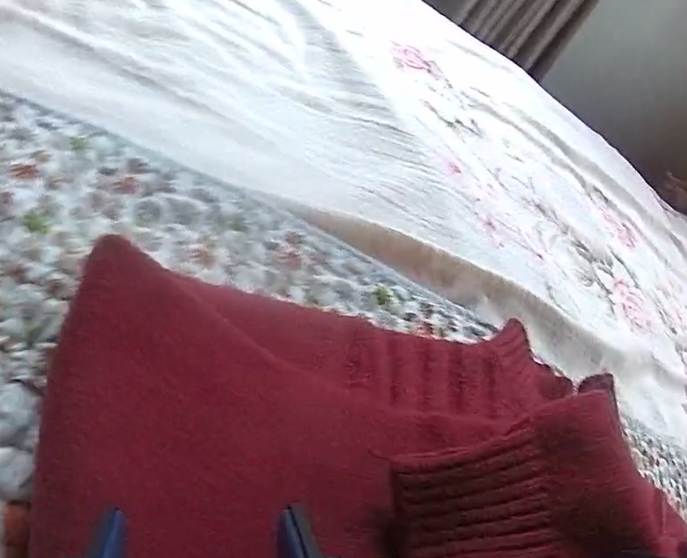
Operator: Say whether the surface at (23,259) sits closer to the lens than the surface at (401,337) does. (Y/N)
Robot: Y
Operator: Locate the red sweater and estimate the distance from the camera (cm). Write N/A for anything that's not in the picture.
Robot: (202,451), 15.9 centimetres
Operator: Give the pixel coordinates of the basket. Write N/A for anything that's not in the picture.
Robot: N/A
